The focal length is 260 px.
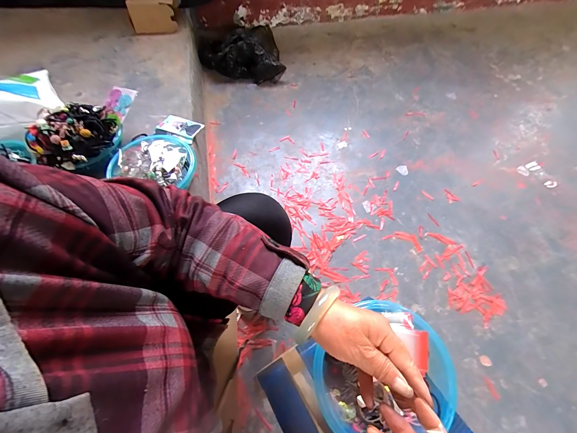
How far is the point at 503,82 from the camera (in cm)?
131.1

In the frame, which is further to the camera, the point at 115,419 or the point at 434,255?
the point at 434,255

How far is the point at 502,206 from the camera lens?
971 mm

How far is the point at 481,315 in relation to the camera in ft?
2.549

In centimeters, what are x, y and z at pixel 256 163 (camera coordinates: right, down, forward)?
(-13.0, -21.7, 105.7)

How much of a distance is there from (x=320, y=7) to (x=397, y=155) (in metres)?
1.052

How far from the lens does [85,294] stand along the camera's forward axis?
19.4 cm

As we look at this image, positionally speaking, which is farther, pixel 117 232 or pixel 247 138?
pixel 247 138

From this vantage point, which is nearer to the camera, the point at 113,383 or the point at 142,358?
the point at 113,383

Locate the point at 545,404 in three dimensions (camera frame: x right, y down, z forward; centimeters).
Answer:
(66.3, 48.6, 67.1)

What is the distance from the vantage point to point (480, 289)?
81.4 centimetres

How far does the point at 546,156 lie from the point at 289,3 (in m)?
1.408

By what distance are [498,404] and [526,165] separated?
901 millimetres

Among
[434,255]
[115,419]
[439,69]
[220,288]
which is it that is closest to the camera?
[115,419]

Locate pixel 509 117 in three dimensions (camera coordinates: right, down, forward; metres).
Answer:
(1.011, -0.450, 1.188)

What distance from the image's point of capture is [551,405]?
2.206ft

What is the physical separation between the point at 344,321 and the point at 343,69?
4.692ft

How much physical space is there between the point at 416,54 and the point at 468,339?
143.1cm

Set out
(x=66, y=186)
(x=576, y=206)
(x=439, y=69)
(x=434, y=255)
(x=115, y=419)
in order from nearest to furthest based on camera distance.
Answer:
(x=115, y=419), (x=66, y=186), (x=434, y=255), (x=576, y=206), (x=439, y=69)

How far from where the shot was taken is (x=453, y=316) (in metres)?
0.773

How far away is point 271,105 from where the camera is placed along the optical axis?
1.207 m

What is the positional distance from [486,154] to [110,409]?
135.8 centimetres

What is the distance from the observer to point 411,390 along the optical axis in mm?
240
